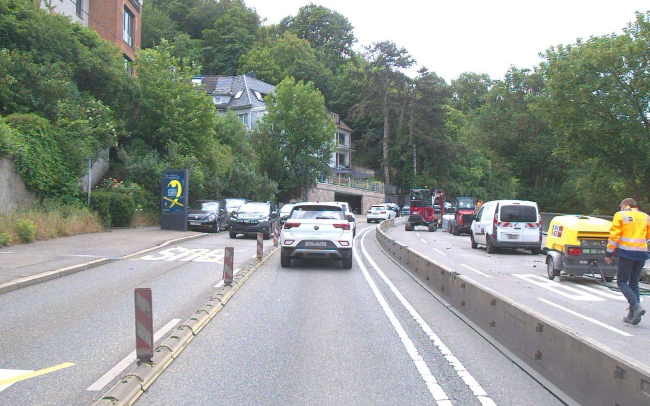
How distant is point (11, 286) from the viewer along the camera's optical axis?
9568 mm

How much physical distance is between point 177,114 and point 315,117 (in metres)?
26.0

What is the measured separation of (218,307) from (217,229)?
2024 cm

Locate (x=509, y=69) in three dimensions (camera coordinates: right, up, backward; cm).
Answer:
(1715, 1181, -5595)

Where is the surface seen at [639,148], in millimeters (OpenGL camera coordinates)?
(11715, 1916, -22495)

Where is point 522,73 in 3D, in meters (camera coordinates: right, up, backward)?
(18.12, 11.36, -55.27)

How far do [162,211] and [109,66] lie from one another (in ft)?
23.7

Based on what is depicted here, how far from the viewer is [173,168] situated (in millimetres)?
30081

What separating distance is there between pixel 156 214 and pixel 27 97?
8.45 metres

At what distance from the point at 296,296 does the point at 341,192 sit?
58.4m

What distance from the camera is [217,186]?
3630cm

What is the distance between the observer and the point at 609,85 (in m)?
24.1

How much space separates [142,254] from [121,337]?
10.5 metres

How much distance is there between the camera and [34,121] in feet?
71.8

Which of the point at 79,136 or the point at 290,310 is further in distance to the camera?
the point at 79,136

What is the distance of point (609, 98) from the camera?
23.4 metres

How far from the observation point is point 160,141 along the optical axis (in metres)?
31.6

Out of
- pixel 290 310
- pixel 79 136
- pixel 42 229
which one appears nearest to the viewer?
pixel 290 310

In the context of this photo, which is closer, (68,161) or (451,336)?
(451,336)

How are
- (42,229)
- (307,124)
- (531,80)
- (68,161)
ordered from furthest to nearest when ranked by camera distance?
(307,124), (531,80), (68,161), (42,229)

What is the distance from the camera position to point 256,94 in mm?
77398

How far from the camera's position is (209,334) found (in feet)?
23.2
